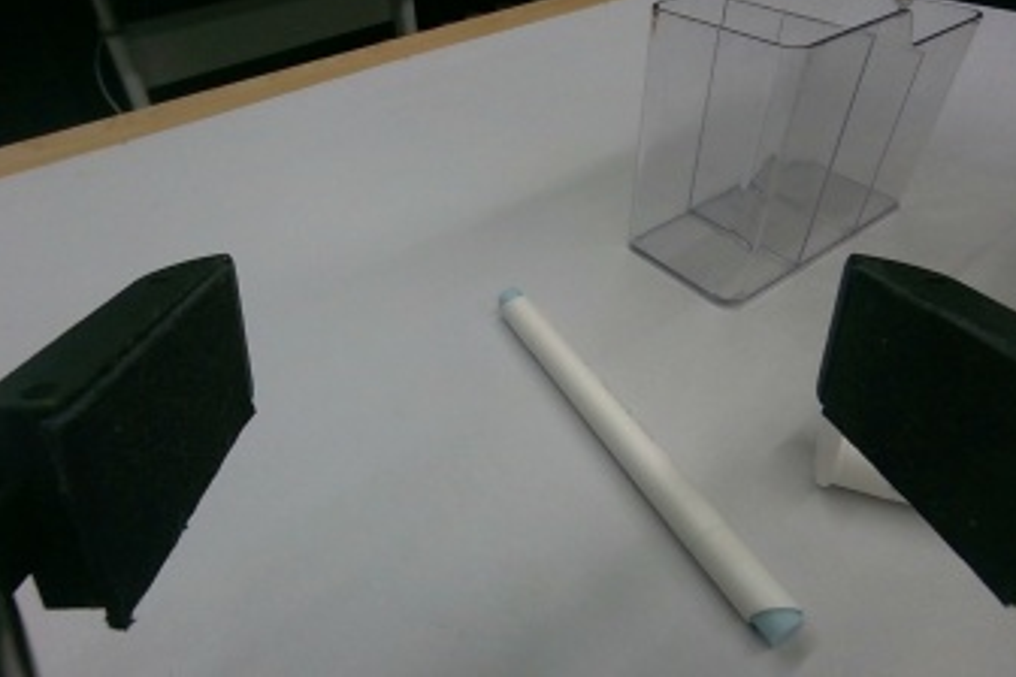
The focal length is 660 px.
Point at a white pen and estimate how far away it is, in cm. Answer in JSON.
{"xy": [751, 587], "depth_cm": 16.4}
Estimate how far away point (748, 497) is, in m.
0.20
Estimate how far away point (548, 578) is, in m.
0.18
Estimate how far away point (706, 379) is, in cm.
23.2
